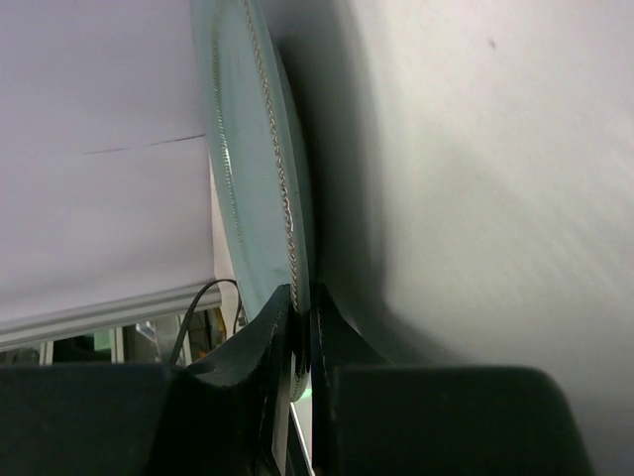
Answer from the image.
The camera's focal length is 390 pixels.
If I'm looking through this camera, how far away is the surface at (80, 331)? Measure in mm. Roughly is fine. 574 mm.
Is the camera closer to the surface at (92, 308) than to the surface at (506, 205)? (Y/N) N.
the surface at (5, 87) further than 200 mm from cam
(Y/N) Y.
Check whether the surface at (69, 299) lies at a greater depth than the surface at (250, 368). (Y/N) Y.
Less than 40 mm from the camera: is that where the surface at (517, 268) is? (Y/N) N.
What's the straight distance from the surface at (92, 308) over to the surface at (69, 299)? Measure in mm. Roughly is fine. 33 mm.
